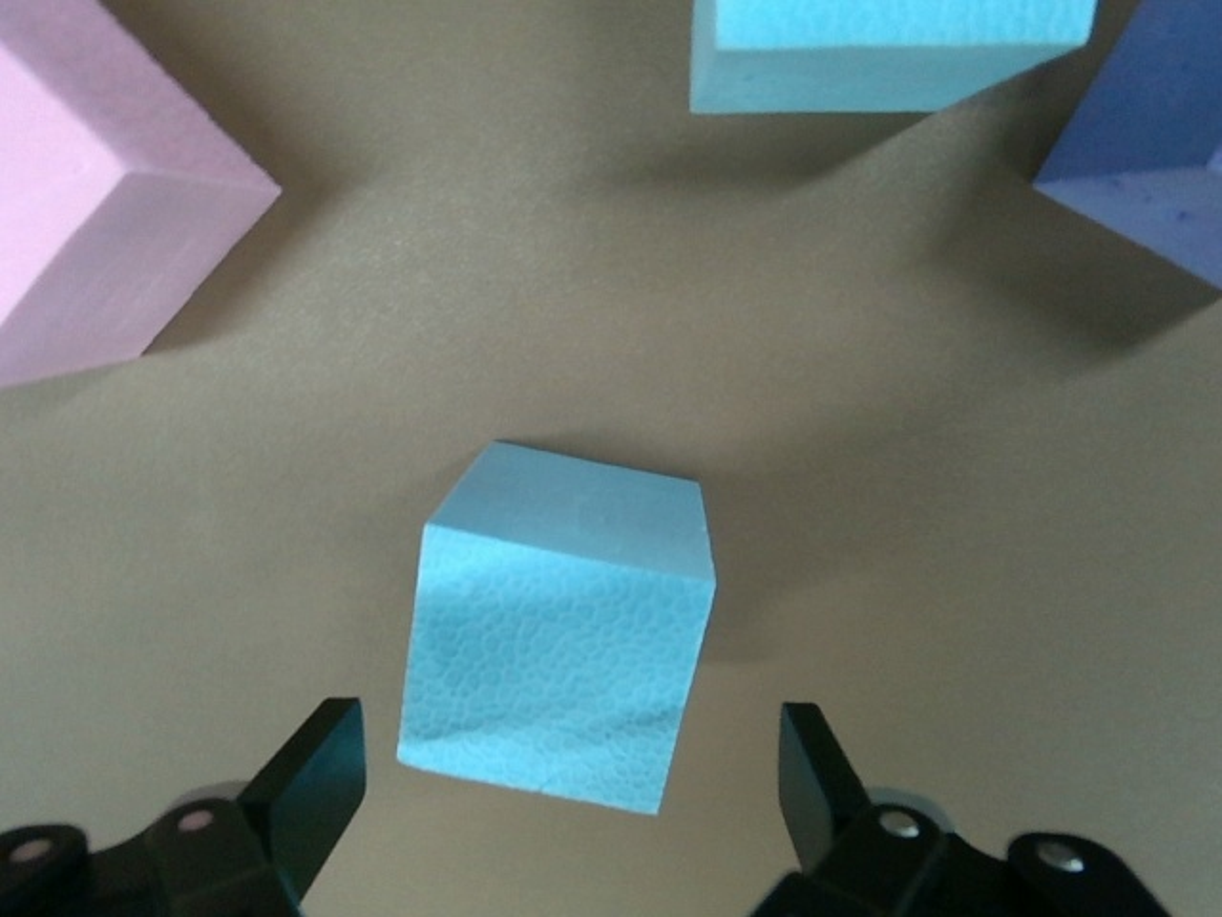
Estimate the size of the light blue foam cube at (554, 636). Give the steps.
True size ≈ 8.2 cm
Endpoints: (525, 789), (588, 460)
Size in pixels = √((588 − 525)² + (789 − 460)²) = 335 px
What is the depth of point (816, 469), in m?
0.203
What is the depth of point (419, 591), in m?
0.151
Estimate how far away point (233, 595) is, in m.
0.221
